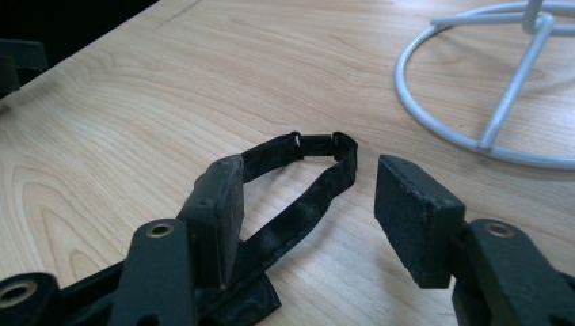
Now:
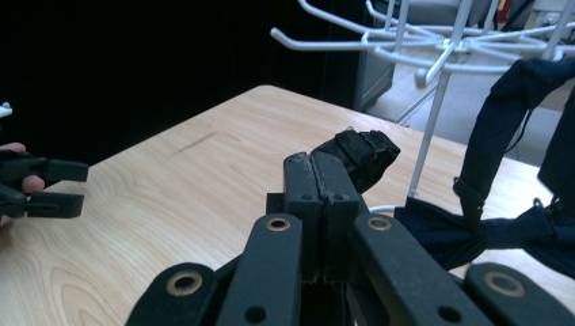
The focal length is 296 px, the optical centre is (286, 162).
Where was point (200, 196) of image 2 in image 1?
[193, 59]
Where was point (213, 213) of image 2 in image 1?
[211, 74]
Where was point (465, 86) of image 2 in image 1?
out of view
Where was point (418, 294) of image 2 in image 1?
on the gripper
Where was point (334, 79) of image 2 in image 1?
out of view
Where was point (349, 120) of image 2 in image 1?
out of view
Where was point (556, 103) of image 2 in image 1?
out of view
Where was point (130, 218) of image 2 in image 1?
[107, 100]
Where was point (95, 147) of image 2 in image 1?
hidden
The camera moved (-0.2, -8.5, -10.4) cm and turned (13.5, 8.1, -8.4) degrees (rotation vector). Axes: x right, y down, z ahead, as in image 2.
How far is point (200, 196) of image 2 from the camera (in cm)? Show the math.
Same point in image 1: (193, 59)
Lens distortion: small
With the camera's turn undone = (193, 59) rotated by (-13.5, -8.1, 8.4) degrees = (163, 114)
Disparity in y = 114 - 196 = -82 px
Pixels from centre = 114 - 162 = -48 px
Depth = (focal length * move down - pixels from centre * move ahead) / disparity = (296 * (-8.5) - (-48) * (-10.4)) / (-82) = (-2516 - 499.2) / (-82) = -3015.2 / (-82) = 36.8 cm
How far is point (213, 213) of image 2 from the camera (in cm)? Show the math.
Same point in image 1: (211, 74)
Lens distortion: small
With the camera's turn undone = (211, 74) rotated by (-13.5, -8.1, 8.4) degrees = (178, 131)
Disparity in y = 131 - 213 = -82 px
Pixels from centre = 131 - 162 = -31 px
Depth = (focal length * move down - pixels from centre * move ahead) / disparity = (296 * (-8.5) - (-31) * (-10.4)) / (-82) = (-2516 - 322.4) / (-82) = -2838.4 / (-82) = 34.6 cm
